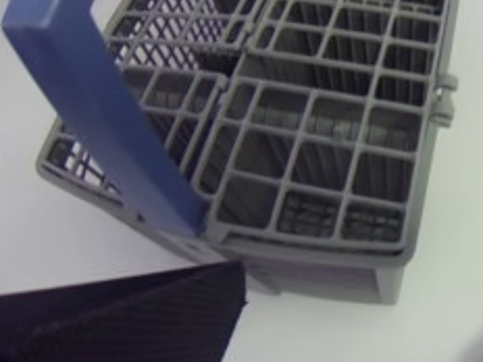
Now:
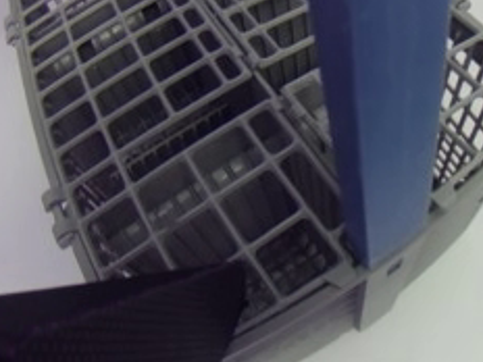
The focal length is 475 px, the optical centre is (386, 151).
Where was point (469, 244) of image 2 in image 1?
[481, 135]
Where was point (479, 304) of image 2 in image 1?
out of view
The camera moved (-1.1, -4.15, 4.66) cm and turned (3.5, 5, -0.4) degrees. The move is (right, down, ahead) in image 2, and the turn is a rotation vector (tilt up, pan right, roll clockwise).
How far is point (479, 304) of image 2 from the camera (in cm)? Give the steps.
In image 1: out of view, so can't triangulate
Depth by eye ~ 23.0 cm
